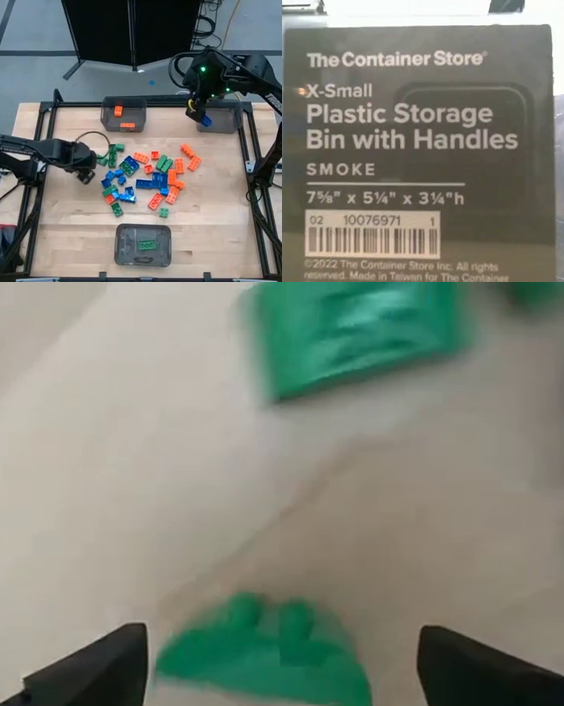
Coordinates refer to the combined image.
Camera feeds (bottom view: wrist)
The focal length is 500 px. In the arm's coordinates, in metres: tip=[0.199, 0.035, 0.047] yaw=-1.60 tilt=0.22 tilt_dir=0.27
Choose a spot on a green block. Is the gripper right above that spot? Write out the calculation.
Green block: pixel (269, 655)
Where the gripper would land: (275, 594)
Error right in the image ≈ -0.002 m
Error up in the image ≈ -0.013 m
Image right, in the arm's axes = (cos(yaw), sin(yaw)) = (cos(-1.60), sin(-1.60)) = (-0.029, -1.000)
Image up, in the arm's axes = (-sin(yaw), cos(yaw)) = (1.000, -0.029)
Move = error right · image right + error up · image up = -0.002 · (-0.029, -1.000) + (-0.013) · (1.000, -0.029) = (-0.013, 0.002) m
New position = tip + move = (0.199, 0.035) + (-0.013, 0.002) = (0.186, 0.037) m
Length of the move = √((-0.013)² + 0.002²) = 0.013 m
Lined up (within 0.02 m)? 0.013 < 0.02, so yes
